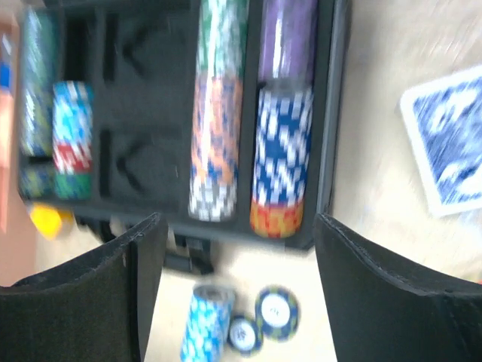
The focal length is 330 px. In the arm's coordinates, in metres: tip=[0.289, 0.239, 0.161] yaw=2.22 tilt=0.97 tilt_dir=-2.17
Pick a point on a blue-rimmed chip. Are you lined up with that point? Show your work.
Blue-rimmed chip: at (276, 303)
Going straight down, the gripper lands at: (292, 208)
Error right in the image ≈ -0.033 m
Error up in the image ≈ -0.090 m
Image right, in the arm's axes = (cos(yaw), sin(yaw)) = (cos(2.22), sin(2.22)) = (-0.605, 0.797)
Image up, in the arm's axes = (-sin(yaw), cos(yaw)) = (-0.797, -0.605)
Move = error right × image right + error up × image up = -0.033 × (-0.605, 0.797) + (-0.090) × (-0.797, -0.605) = (0.092, 0.028) m
Target = tip + move = (0.289, 0.239) + (0.092, 0.028) = (0.381, 0.267) m
Distance to move = √(0.092² + 0.028²) = 0.096 m
Lined up (within 0.02 m)? 0.096 ≥ 0.02, so no
